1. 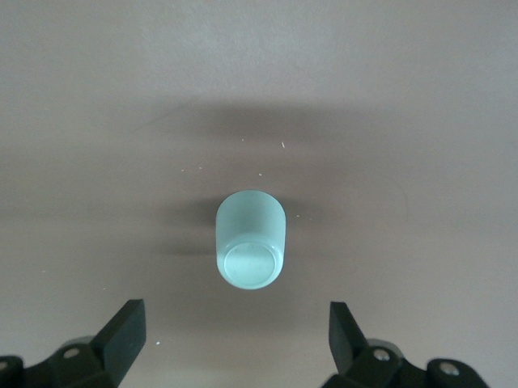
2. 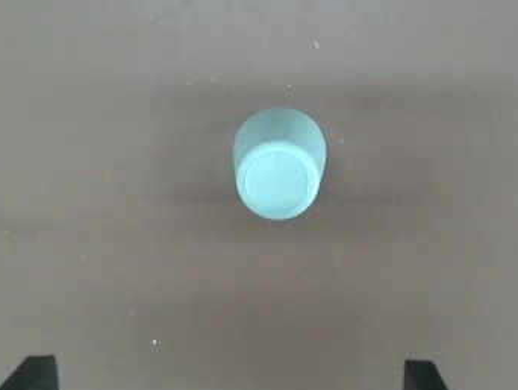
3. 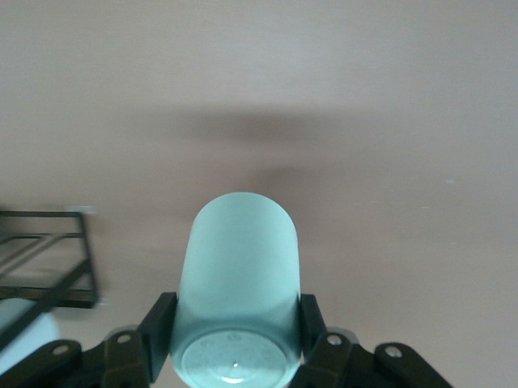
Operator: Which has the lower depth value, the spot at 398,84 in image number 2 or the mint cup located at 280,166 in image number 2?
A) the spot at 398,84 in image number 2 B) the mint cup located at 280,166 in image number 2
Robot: B
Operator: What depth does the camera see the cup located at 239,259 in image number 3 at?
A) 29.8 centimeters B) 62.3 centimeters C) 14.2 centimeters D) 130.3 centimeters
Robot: C
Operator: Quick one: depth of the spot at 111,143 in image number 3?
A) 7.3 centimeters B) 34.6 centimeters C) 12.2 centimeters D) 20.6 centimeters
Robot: B
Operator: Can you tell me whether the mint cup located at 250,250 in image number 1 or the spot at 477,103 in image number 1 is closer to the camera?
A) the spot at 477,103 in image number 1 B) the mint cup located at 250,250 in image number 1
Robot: B
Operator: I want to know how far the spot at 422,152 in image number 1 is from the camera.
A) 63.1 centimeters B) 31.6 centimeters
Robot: B
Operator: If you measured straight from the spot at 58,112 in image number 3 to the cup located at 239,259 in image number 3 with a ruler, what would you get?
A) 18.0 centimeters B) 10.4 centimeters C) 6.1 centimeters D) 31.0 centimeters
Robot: D
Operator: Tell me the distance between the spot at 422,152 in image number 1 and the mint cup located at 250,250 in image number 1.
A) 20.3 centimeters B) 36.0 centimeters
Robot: A
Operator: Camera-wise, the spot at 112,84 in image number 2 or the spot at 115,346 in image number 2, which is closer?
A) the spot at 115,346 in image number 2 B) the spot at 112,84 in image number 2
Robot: B
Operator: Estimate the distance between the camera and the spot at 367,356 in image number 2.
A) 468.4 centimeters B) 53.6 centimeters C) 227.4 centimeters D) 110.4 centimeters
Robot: B
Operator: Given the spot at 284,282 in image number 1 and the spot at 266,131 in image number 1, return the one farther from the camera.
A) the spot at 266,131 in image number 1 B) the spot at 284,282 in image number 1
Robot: B
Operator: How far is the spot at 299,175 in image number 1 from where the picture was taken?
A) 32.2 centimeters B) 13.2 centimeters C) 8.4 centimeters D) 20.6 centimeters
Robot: A
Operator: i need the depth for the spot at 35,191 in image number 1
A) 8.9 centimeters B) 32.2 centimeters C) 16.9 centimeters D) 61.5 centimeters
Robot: B
